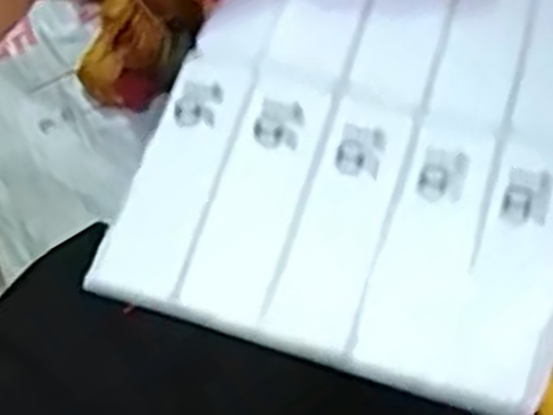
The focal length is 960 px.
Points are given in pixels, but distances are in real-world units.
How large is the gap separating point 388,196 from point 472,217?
17mm

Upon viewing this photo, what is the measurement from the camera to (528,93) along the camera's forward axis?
186 mm

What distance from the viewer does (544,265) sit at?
7.17 inches

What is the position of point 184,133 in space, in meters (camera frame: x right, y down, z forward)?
(-0.018, -0.015, 0.194)

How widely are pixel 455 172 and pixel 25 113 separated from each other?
0.909m

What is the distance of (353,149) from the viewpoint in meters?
0.191

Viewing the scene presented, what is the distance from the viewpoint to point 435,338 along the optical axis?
182mm

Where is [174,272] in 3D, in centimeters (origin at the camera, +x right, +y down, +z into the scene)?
(-1.9, 1.2, 18.5)

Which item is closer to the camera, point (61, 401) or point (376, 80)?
point (376, 80)

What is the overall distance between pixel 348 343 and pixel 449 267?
0.081ft

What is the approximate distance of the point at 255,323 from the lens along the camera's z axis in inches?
7.20

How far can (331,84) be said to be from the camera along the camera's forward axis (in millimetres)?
194

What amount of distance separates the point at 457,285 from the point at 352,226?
23mm

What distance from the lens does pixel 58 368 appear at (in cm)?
50.6

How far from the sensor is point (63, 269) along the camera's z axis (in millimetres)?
536

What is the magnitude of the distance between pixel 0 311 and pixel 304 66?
387 mm

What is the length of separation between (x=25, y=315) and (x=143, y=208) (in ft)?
1.174

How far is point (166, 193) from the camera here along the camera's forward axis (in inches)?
7.52

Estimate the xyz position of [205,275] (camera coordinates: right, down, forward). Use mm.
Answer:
(-13, 13, 185)
